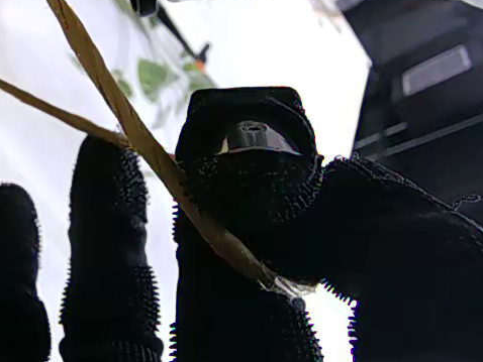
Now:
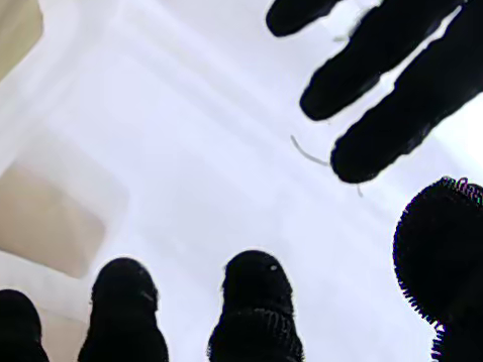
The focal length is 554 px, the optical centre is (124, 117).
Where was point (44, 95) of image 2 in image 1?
out of view
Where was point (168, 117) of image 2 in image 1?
out of view
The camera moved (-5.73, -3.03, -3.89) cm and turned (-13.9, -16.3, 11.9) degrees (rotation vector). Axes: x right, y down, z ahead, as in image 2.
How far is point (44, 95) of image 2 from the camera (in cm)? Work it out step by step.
In image 1: out of view, so can't triangulate
Estimated depth ≈ 60.8 cm
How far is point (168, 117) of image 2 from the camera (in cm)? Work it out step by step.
In image 1: out of view, so can't triangulate
Estimated depth ≈ 64.8 cm
